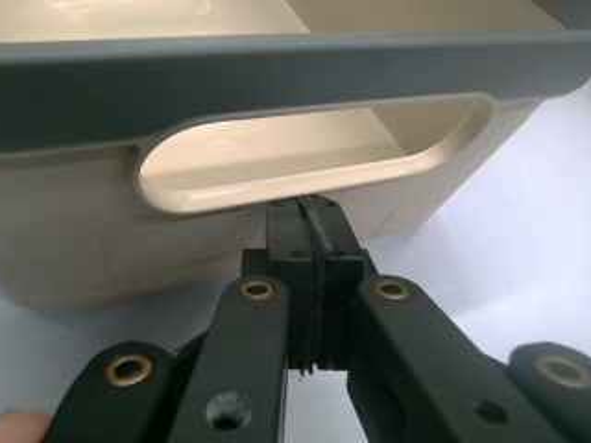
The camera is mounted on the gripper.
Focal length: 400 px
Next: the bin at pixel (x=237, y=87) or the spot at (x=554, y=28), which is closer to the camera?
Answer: the bin at pixel (x=237, y=87)
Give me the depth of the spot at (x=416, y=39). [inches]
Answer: Its depth is about 3.0 in.
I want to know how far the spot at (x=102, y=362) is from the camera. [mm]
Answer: Looks like 56 mm.
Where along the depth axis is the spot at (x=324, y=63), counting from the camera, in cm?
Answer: That's 7.0 cm.
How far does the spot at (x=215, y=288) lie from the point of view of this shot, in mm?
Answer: Around 144 mm.
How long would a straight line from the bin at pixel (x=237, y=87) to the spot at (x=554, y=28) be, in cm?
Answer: 11.6 cm
